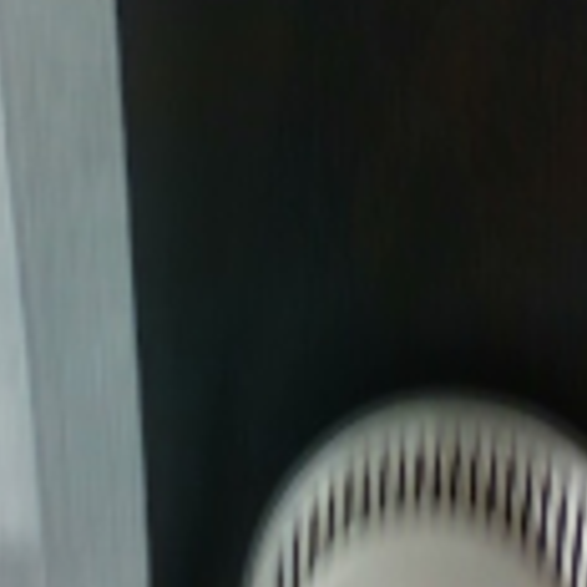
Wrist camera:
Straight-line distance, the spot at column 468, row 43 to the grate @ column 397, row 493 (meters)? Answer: 0.098
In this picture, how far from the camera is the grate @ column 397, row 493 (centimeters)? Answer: 40.4
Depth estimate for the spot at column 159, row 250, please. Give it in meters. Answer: 0.422
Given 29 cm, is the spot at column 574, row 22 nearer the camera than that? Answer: No.
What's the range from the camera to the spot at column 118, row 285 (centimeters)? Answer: 42.8
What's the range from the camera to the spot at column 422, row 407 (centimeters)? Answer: 41.4
